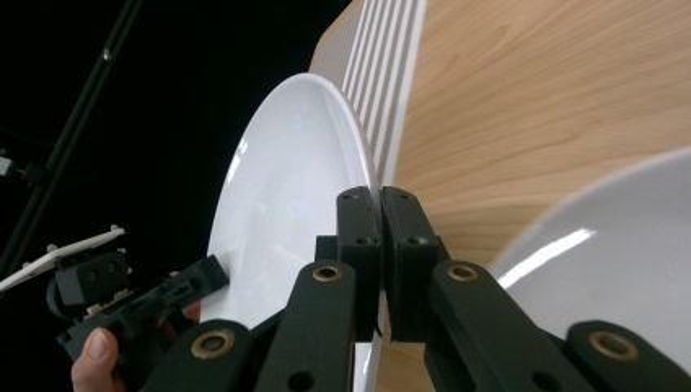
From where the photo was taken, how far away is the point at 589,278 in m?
0.13

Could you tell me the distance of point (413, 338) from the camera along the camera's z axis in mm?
78

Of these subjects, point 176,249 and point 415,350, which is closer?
point 415,350

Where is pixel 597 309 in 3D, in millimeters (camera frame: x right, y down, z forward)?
(93, 42, 129)

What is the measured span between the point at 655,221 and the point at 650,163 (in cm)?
2.4

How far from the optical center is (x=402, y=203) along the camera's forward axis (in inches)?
3.68

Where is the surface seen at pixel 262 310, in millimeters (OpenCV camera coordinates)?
(-47, 66, 202)

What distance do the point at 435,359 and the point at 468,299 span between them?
0.061 feet

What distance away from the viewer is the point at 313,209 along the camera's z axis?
7.40 inches

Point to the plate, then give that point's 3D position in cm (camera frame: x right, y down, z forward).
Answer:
(285,203), at (-3.5, 0.5, 21.0)

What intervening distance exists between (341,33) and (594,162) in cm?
46.5

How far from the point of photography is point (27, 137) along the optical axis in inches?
36.62

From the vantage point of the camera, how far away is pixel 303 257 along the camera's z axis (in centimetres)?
18.7

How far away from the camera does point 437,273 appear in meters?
0.07

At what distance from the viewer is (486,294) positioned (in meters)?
0.06

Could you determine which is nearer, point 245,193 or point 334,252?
point 334,252

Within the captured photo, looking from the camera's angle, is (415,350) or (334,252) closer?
(334,252)

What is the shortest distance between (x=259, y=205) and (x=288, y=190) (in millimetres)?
32
